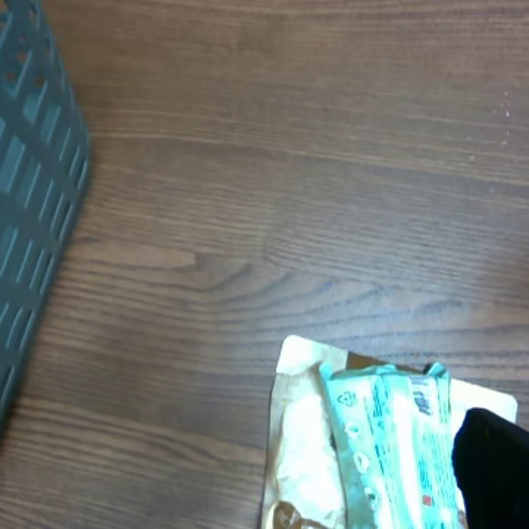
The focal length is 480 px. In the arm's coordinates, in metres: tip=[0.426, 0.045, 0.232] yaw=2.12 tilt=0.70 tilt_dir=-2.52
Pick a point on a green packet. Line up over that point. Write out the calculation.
Green packet: pixel (390, 403)
Where the gripper would land: (227, 399)
Offset right in the image ~ 0.098 m
Offset up in the image ~ 0.000 m
Image right, in the arm's axes = (cos(yaw), sin(yaw)) = (cos(2.12), sin(2.12)) = (-0.522, 0.853)
Image up, in the arm's axes = (-sin(yaw), cos(yaw)) = (-0.853, -0.522)
Move = offset right * image right + offset up * image up = 0.098 * (-0.522, 0.853) + 0.000 * (-0.853, -0.522) = (-0.051, 0.084) m
New position = tip + move = (0.426, 0.045) + (-0.051, 0.084) = (0.375, 0.129) m
Length of the move = sqrt((-0.051)**2 + 0.084**2) = 0.098 m
Already lined up (within 0.02 m)? 0.098 >= 0.02, so no
